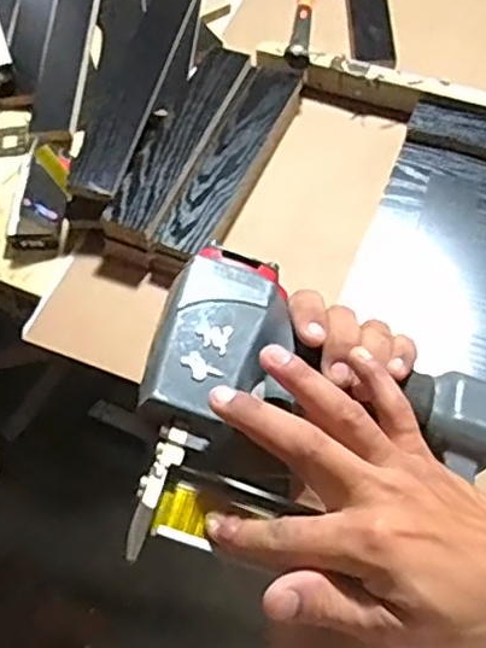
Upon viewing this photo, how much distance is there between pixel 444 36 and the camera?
1.095 metres

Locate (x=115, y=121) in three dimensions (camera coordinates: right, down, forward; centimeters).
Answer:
(-14.8, -23.4, 82.3)

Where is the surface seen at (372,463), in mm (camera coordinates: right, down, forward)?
(59, 64, 317)

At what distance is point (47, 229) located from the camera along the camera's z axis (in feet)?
2.605

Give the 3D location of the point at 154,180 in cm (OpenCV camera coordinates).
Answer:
(-9.7, -15.8, 78.2)

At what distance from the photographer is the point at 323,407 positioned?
324 mm

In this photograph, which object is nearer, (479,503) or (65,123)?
(479,503)

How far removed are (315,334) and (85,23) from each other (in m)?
0.788

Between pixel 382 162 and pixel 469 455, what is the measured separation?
1.807ft

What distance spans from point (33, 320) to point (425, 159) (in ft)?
1.594

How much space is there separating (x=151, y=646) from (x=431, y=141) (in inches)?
42.07

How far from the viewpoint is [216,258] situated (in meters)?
0.391

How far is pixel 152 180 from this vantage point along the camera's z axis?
0.782 m

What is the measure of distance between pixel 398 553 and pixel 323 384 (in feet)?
0.269

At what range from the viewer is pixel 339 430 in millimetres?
323

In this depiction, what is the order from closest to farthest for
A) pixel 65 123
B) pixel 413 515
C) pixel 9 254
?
pixel 413 515 → pixel 9 254 → pixel 65 123

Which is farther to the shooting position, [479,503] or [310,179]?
[310,179]

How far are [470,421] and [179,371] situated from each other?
158 mm

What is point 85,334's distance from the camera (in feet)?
2.503

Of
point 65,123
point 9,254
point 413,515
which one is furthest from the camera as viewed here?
point 65,123

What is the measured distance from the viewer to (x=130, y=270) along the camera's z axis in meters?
0.794

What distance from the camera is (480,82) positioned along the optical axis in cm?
111.3

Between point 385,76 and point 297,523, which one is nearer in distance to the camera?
point 297,523
